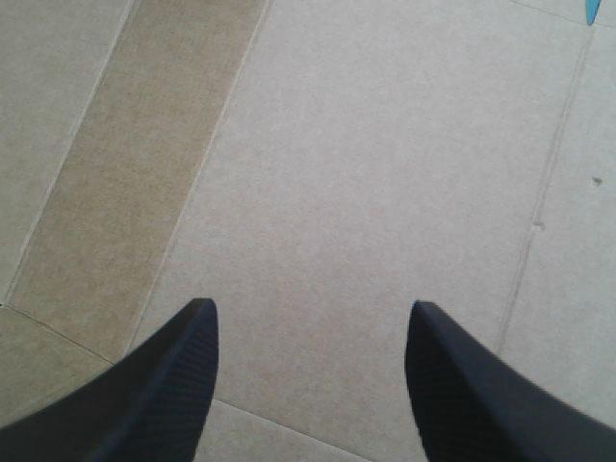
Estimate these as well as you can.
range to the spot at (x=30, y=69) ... 12 inches.
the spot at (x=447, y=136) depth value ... 11 inches.
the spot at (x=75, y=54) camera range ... 12 inches.
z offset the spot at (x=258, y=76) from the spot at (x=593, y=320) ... 2 inches.
